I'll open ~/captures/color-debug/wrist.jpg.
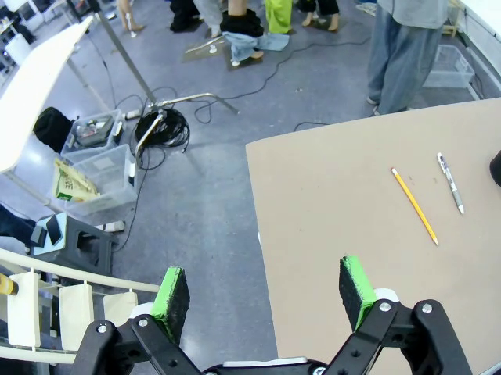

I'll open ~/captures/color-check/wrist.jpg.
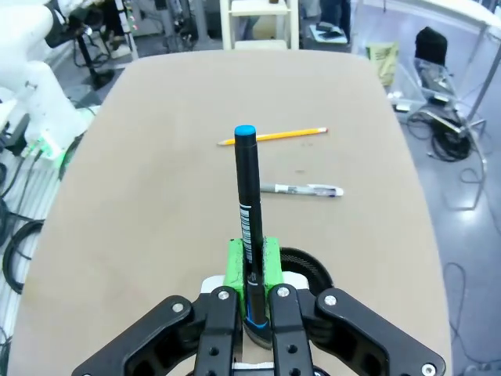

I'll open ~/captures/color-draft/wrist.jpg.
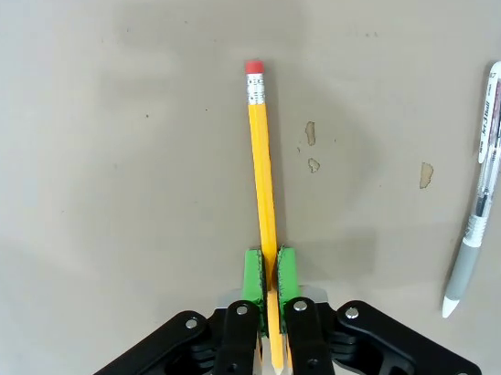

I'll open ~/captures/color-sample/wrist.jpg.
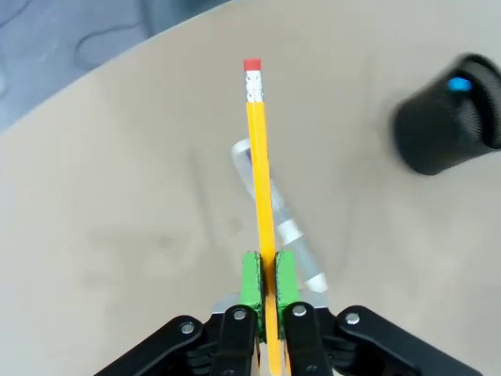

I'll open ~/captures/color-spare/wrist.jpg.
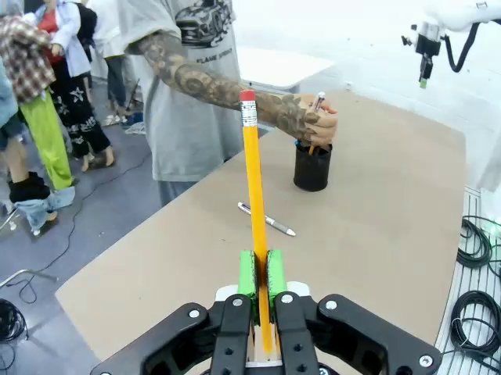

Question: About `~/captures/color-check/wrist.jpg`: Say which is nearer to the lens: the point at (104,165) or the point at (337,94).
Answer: the point at (104,165)

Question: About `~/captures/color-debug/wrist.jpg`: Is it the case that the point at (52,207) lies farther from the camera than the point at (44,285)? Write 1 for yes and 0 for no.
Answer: 1

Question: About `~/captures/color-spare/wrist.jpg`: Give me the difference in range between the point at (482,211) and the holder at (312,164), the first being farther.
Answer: approx. 0.11 m

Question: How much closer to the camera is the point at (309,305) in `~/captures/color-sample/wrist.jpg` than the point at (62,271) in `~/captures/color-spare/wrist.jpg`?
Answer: 1.40 m

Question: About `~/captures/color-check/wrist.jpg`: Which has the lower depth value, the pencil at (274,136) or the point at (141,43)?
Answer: the pencil at (274,136)

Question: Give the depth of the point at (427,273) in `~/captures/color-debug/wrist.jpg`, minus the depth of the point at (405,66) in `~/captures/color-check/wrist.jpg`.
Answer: -1.54 m

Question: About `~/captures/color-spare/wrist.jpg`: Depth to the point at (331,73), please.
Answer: approx. 2.00 m

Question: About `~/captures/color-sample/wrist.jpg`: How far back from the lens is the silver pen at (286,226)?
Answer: approx. 0.28 m

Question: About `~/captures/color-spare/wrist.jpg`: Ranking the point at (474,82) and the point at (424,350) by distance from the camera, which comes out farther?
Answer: the point at (474,82)

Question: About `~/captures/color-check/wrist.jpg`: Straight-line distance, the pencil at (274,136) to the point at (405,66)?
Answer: approx. 2.20 m

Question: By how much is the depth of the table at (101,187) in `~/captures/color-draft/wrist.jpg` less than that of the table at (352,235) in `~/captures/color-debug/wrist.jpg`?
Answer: 0.33 m

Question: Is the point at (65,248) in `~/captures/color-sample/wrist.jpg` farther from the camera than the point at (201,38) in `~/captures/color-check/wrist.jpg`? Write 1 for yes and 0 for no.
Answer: 0

